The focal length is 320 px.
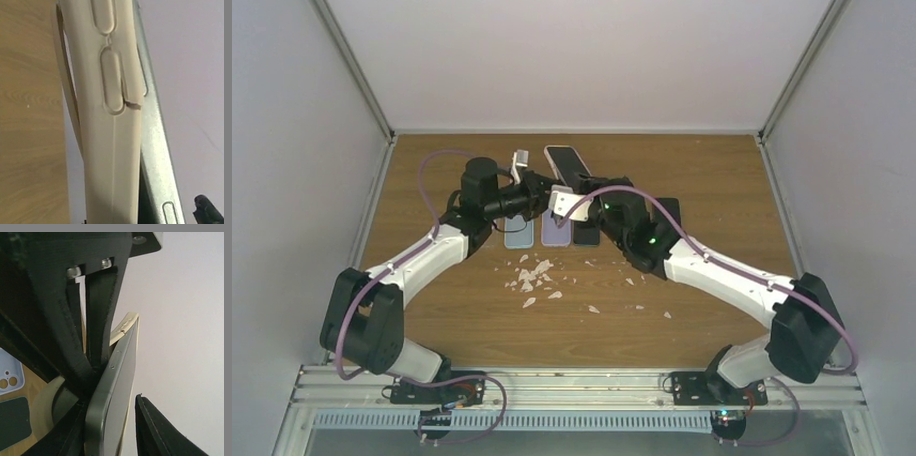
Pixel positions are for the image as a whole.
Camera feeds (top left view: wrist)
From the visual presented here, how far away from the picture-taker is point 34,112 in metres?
0.57

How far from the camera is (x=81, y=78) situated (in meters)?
0.07

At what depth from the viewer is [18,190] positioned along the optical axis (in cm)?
49.8

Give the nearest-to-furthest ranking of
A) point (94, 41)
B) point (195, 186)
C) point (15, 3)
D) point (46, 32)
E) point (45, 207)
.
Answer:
point (94, 41) < point (15, 3) < point (45, 207) < point (46, 32) < point (195, 186)

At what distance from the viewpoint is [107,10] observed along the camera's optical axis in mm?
64

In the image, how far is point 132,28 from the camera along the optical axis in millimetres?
66

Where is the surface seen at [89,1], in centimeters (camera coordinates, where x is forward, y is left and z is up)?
(6.3, 0.4, 2.1)

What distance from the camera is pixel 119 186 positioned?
0.07 metres

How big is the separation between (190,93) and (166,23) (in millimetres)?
163

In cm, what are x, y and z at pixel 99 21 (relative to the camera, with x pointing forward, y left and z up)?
(6.4, 0.3, 1.8)

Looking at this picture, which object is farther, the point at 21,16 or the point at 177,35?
the point at 177,35

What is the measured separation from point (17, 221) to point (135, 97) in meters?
0.48

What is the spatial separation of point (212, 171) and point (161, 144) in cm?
65.2

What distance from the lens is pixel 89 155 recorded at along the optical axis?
0.227ft

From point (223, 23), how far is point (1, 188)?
0.55 m

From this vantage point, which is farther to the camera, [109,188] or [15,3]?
[15,3]

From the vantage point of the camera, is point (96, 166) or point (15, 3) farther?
point (15, 3)

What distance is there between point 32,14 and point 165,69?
11.97 inches

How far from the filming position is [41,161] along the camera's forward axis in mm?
586

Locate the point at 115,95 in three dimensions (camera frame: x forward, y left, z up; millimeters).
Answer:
(66, -1, 3)

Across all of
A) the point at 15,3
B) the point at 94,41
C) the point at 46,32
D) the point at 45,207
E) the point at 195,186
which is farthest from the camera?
the point at 195,186

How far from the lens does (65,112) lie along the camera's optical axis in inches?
28.22
